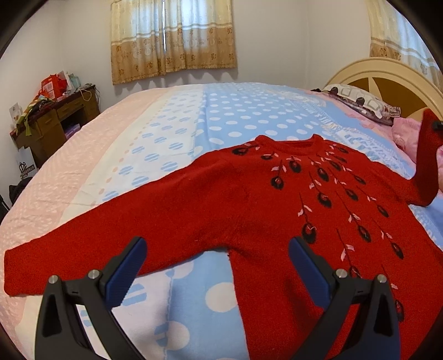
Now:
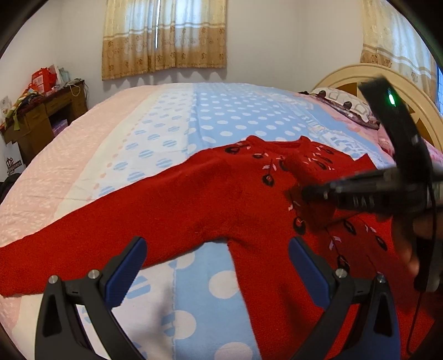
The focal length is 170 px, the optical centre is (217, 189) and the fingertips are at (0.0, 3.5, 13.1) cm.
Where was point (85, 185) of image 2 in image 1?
[90, 190]
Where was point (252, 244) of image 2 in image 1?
[255, 253]
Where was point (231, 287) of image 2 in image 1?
[228, 301]
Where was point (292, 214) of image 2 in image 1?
[301, 220]
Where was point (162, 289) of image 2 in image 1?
[158, 299]
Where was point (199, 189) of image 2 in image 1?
[202, 194]
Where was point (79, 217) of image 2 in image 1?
[82, 222]
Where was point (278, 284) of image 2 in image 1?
[281, 298]
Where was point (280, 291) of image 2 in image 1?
[283, 304]
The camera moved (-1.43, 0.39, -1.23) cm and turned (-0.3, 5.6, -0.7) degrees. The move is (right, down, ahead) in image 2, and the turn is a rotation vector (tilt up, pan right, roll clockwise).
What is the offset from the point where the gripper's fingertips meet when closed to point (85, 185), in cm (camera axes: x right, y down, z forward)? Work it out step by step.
Match in image 1: (90, 190)
Lens distortion: too large to triangulate
Estimated depth ≈ 20.7 cm
Right of the camera ≈ -20.7 cm
Down from the camera ≈ -0.6 cm
From the fingertips = (right, down, depth) - fingertips = (-20.7, -0.6, 20.7) - (0.0, 3.5, 13.1) = (-20.7, -4.1, 7.6) cm
Would the fingertips close on that exact spot? no
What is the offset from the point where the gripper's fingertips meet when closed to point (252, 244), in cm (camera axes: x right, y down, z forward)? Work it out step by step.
Match in image 1: (255, 253)
Lens distortion: small
Without the rotation = (255, 253) rotated by (0.3, -5.6, 0.7) degrees = (237, 251)
Parallax in x = 237 - 252 = -15 px
Pixels from centre = 237 - 217 = 20 px
Depth = (focal length × move right - pixels from centre × move ahead) / parallax = (170 × (-1.43) - 20 × (-1.23)) / (-15) = (-243.1 - (-24.6)) / (-15) = -218.5 / (-15) = 14.6 cm
Right of the camera ≈ 3.2 cm
Down from the camera ≈ 4.9 cm
From the fingertips = (right, down, depth) - fingertips = (3.2, 4.9, 14.6) - (0.0, 3.5, 13.1) = (3.2, 1.4, 1.5) cm
Would the fingertips close on that exact spot? maybe
